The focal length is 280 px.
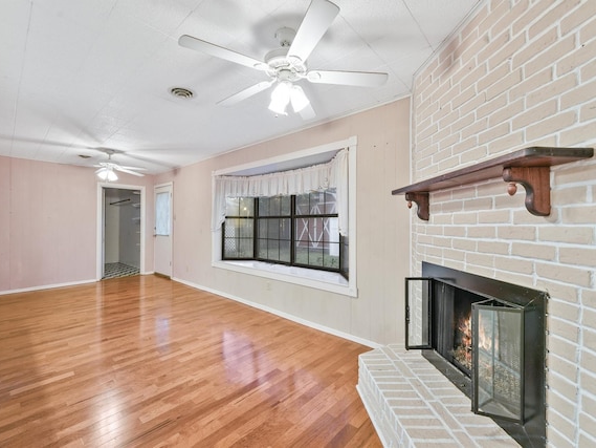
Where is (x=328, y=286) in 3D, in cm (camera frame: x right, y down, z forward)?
(34, 71, 314)

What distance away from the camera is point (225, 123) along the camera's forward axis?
3.20 meters

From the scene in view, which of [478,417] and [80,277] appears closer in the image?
[478,417]

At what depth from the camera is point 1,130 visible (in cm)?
332

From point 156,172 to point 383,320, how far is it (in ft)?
18.4

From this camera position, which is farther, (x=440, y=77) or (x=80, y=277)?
(x=80, y=277)

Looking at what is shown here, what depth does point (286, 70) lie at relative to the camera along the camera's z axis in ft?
5.51

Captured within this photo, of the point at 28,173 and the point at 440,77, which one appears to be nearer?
the point at 440,77

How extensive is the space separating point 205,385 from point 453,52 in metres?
2.87

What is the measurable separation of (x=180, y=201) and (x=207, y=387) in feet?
13.8

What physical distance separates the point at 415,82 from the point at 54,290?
6.33 meters

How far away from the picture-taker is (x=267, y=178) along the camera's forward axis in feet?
13.7

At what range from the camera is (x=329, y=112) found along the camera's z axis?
2911 mm

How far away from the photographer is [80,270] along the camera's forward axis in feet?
17.6

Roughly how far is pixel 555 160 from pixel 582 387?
827 mm

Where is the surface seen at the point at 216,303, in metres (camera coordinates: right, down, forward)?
(-1.23, 1.20, 4.15)

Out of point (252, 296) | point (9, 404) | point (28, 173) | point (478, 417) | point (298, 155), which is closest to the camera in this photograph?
point (478, 417)

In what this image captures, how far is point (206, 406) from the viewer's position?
1845mm

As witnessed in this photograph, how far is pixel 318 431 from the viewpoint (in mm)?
1657

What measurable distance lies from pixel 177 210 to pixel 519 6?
5.58m

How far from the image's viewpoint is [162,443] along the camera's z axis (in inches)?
60.7

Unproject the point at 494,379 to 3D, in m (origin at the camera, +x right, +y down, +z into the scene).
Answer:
(0.99, 0.78, 1.40)

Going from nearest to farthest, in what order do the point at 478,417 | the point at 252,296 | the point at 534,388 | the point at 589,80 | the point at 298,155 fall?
the point at 589,80 < the point at 534,388 < the point at 478,417 < the point at 298,155 < the point at 252,296
